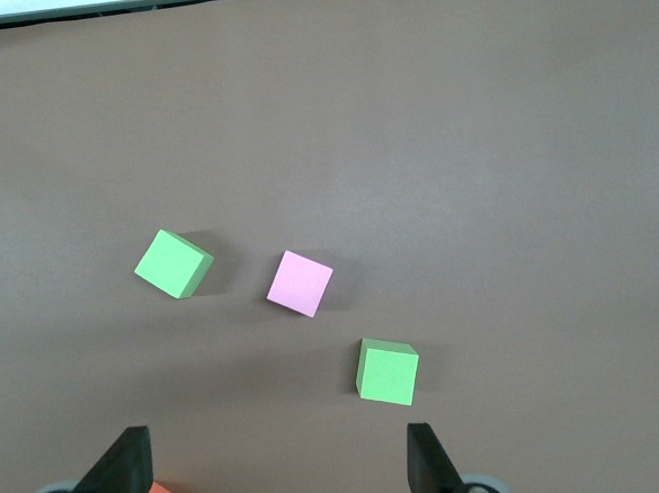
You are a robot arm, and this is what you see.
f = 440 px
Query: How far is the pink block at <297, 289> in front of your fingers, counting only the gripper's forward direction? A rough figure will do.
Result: About 0.34 metres.
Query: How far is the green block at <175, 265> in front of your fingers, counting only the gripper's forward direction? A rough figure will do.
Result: About 0.34 metres.
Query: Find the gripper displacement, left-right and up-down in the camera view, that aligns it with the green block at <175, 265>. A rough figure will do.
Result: 0.14 metres to the left, 0.03 metres up.
